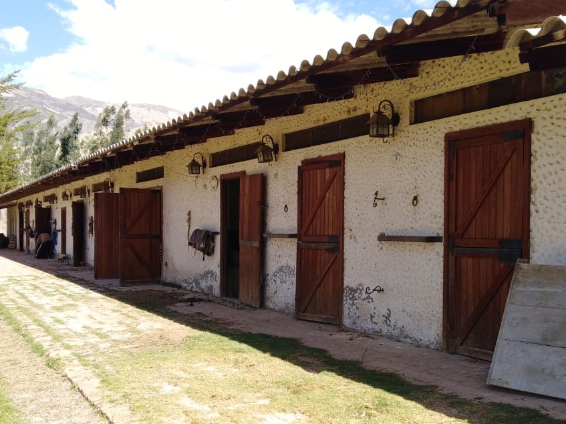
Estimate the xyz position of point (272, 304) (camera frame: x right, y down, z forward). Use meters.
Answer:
(-0.17, 1.52, 8.89)

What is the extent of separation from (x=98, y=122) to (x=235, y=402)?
178ft

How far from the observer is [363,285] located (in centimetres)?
694

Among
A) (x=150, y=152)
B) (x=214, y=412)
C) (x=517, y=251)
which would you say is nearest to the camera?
(x=214, y=412)

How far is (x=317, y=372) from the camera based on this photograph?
5002mm

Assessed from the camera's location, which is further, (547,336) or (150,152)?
(150,152)

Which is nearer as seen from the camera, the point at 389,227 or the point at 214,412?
the point at 214,412

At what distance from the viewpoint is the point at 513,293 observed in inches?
185

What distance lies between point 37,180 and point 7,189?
995cm

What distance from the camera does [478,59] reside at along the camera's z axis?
5.50m

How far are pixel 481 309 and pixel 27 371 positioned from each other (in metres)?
4.50

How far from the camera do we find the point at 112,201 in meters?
13.9

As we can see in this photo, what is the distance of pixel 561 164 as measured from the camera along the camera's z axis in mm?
4724

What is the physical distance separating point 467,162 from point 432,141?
1.82ft

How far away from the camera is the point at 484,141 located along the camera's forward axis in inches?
214

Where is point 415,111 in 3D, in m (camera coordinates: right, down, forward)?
(1.55, -1.16, 6.32)

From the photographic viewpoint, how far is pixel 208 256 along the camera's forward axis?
36.4ft

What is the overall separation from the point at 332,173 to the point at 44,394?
14.8ft

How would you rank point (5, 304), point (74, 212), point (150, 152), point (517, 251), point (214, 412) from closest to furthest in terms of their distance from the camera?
point (214, 412)
point (517, 251)
point (5, 304)
point (150, 152)
point (74, 212)

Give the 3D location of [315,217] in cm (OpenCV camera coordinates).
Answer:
(48, 8, 789)

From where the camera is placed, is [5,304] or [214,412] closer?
[214,412]

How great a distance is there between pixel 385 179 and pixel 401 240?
846mm

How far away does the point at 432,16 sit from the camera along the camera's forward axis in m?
4.21
